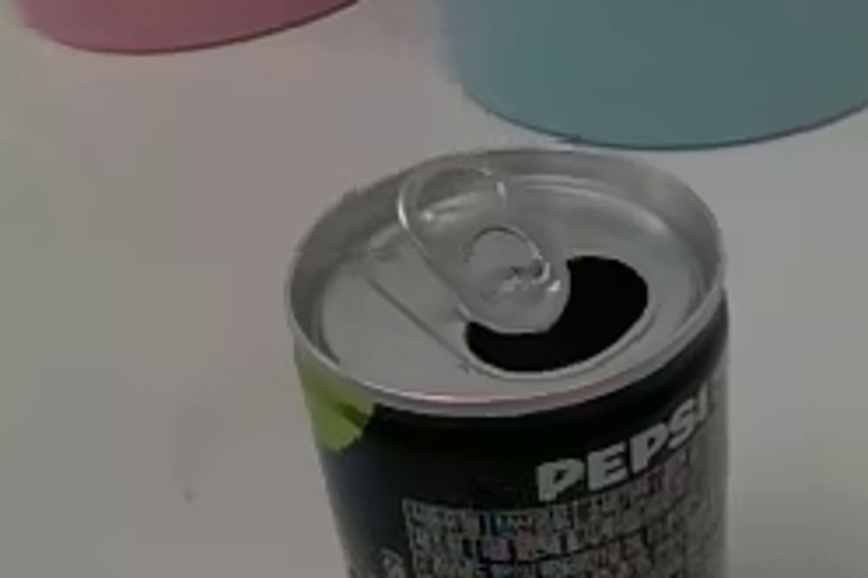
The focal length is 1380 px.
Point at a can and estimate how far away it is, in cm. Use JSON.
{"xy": [523, 429], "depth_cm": 14.8}
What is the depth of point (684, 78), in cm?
37.0
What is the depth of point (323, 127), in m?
0.41
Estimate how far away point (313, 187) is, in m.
0.38
